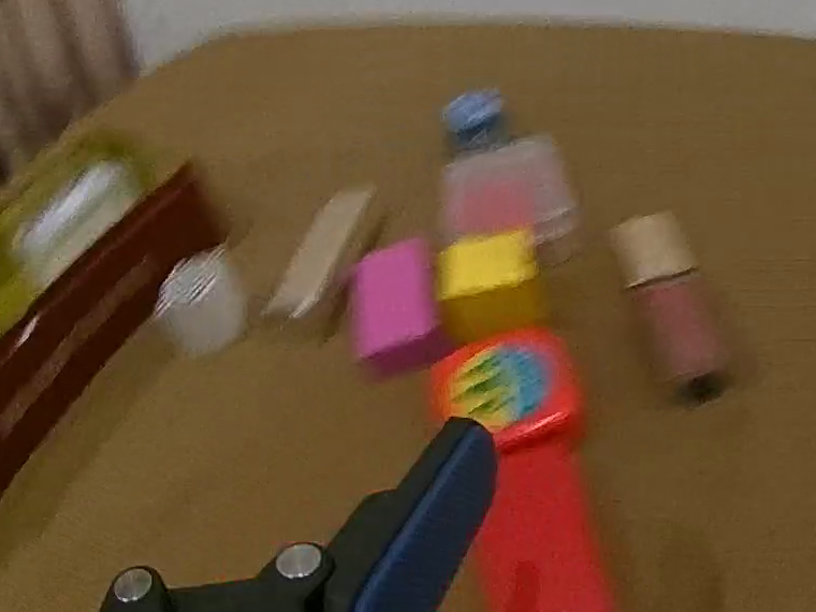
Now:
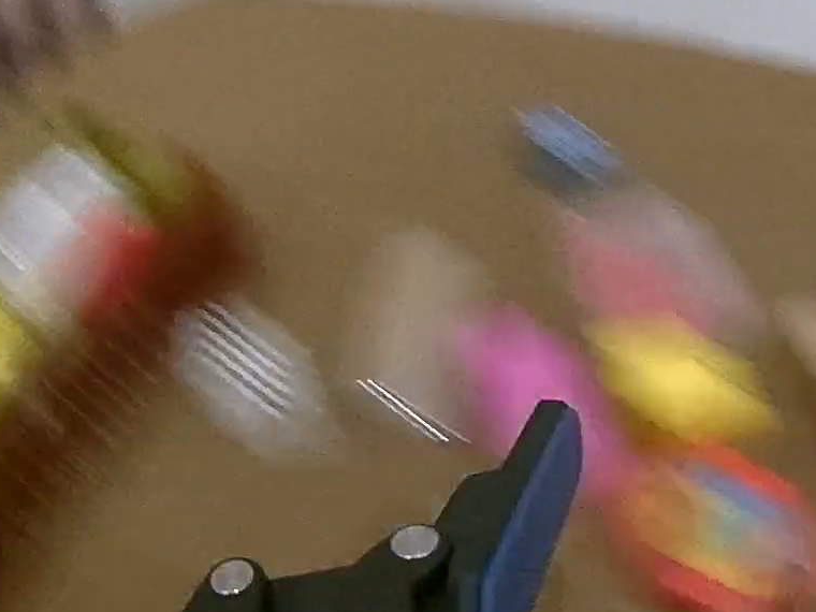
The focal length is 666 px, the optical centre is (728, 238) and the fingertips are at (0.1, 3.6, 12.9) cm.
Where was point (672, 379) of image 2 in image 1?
[488, 276]
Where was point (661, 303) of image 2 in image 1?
[506, 221]
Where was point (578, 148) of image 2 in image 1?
[489, 111]
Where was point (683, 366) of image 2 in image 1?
[493, 260]
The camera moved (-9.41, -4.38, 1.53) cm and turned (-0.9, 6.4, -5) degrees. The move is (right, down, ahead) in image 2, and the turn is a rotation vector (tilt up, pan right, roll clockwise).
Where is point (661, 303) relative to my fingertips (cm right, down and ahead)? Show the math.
In image 1: (506, 221)
Lens distortion: small
With the camera's turn undone = (506, 221) rotated by (0.9, -6.4, 5) degrees = (423, 186)
Parallax in x = 423 − 661 = -238 px
Pixels from centre = 423 − 728 = -305 px
Depth = (focal length × move right − pixels from centre × move ahead) / parallax = (666 × (-9.41) − (-305) × 1.53) / (-238) = (-6267.06 − (-466.65)) / (-238) = -5800.41 / (-238) = 24.4 cm
Right of the camera = (x − centre x) × depth / focal length = (661 − 728) × 24.4 / 666 = -2.5 cm
Down from the camera = (y − centre y) × depth / focal length = (303 − 238) × 24.4 / 666 = 2.4 cm
Offset = (right, down, depth) − fingertips = (-2.5, 2.4, 24.4) − (0.1, 3.6, 12.9) = (-2.6, -1.2, 11.5) cm
Between the fingers? no
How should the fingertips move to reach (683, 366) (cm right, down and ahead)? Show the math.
In image 1: (493, 260)
Lens distortion: small
With the camera's turn undone = (493, 260) rotated by (0.9, -6.4, 5) degrees = (405, 225)
Parallax in x = 405 − 683 = -278 px
Pixels from centre = 405 − 728 = -323 px
Depth = (focal length × move right − pixels from centre × move ahead) / parallax = (666 × (-9.41) − (-323) × 1.53) / (-278) = (-6267.06 − (-494.19)) / (-278) = -5772.87 / (-278) = 20.8 cm
Right of the camera = (x − centre x) × depth / focal length = (683 − 728) × 20.8 / 666 = -1.4 cm
Down from the camera = (y − centre y) × depth / focal length = (366 − 238) × 20.8 / 666 = 4.0 cm
Offset = (right, down, depth) − fingertips = (-1.4, 4.0, 20.8) − (0.1, 3.6, 12.9) = (-1.5, 0.4, 7.9) cm
Between the fingers? no
